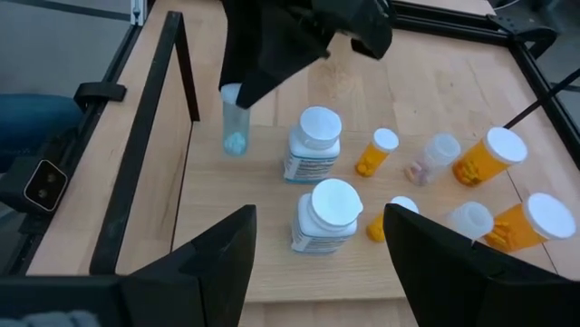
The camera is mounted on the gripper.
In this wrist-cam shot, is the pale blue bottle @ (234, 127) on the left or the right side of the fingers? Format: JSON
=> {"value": "left"}
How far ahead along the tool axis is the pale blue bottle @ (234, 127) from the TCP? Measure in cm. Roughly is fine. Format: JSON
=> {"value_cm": 16}
